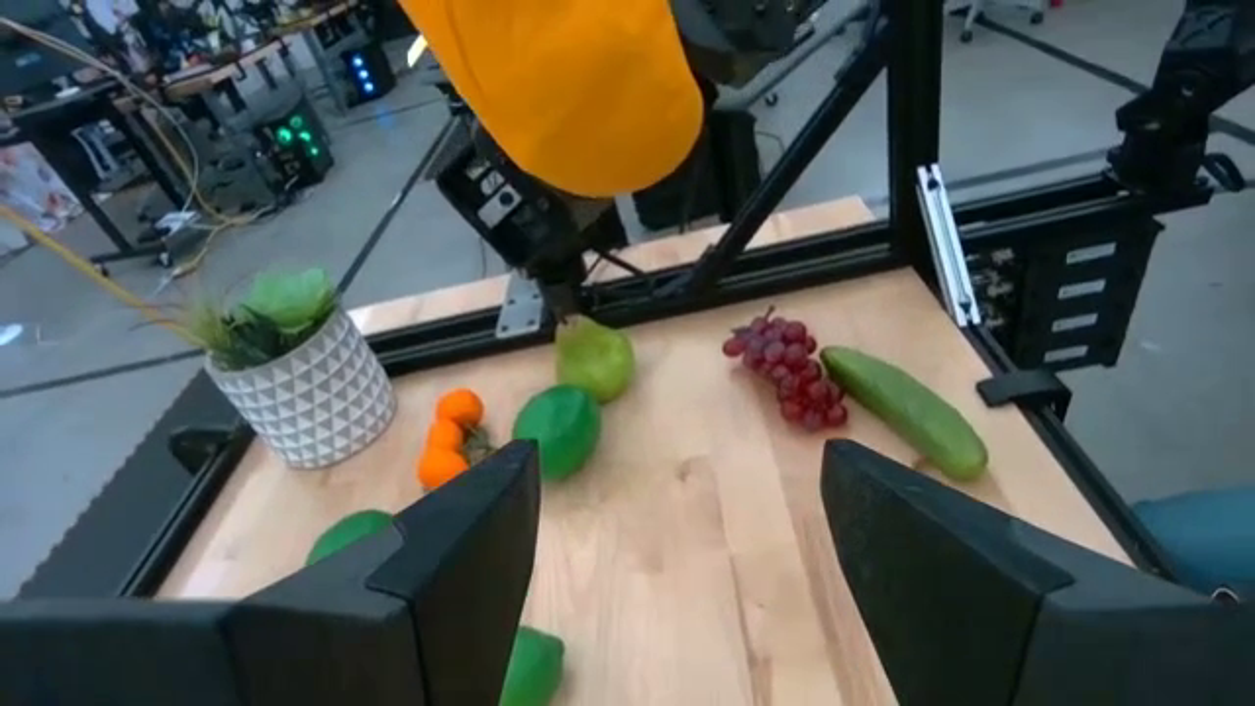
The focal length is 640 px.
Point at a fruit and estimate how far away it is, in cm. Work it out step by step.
Position in the image: (559, 414)
Opposite edges: (536, 395), (585, 460)
Apparent size = √((585 - 536)² + (460 - 395)²) = 81 px
Physical size ≈ 6.6 cm
Depth = focal length × physical size / apparent size = 640 × 6.6 / 81 = 52.1 cm
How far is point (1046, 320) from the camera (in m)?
0.670
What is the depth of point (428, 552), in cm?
6.6
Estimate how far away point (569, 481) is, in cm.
52.6
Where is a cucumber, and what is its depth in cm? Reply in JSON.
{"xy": [930, 424], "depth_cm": 44.4}
